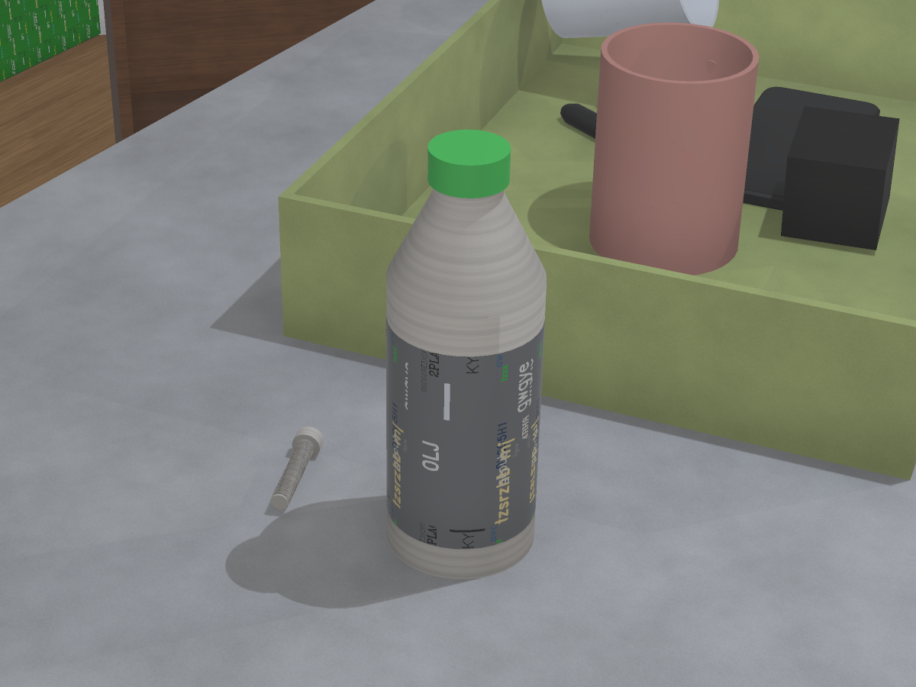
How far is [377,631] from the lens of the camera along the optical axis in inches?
27.58

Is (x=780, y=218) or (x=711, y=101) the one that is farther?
(x=780, y=218)

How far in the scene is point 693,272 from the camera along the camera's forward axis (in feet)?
3.06

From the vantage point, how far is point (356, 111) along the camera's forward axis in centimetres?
110.4

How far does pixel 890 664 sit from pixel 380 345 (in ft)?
0.95

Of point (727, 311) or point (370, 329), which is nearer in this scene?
point (727, 311)

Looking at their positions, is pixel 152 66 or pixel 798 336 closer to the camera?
pixel 798 336

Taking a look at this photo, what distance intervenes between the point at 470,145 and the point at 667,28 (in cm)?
31.0

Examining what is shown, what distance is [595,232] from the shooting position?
951 mm

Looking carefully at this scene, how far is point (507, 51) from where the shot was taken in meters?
1.09

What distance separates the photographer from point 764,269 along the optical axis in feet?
3.09

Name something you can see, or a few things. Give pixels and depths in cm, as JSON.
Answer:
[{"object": "bottle", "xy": [464, 369], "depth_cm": 67.7}, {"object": "block", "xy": [839, 177], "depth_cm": 93.3}]

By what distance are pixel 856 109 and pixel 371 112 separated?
0.33m

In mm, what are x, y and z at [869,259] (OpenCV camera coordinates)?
(213, -43, 952)

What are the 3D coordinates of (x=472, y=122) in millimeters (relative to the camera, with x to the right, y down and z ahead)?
(8, -127, 1060)

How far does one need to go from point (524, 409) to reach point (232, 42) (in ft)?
6.86

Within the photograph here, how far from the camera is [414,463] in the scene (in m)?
0.71

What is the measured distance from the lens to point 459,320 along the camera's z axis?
666mm
